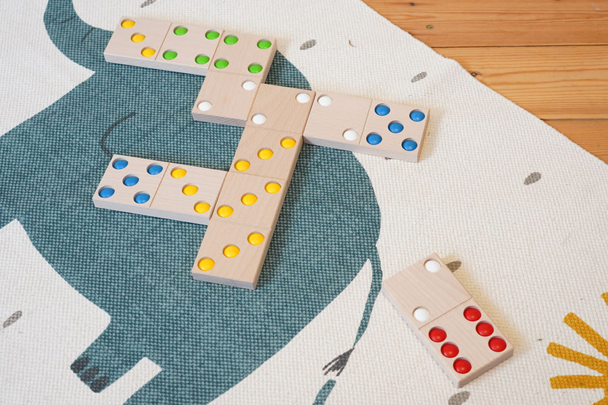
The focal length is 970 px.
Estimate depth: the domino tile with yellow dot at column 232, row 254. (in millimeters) about 536 millimetres
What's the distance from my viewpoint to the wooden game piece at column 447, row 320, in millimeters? about 515 millimetres
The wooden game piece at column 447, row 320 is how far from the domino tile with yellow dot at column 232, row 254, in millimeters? about 122 millimetres
